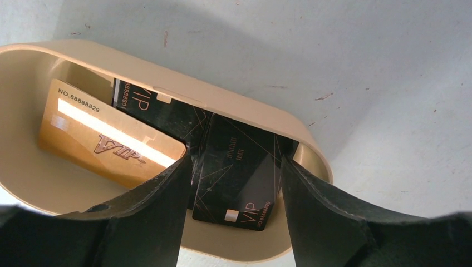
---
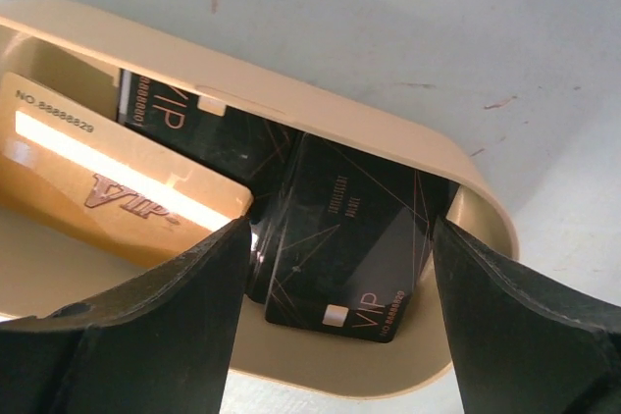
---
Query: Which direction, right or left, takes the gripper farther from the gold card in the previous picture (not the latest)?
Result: right
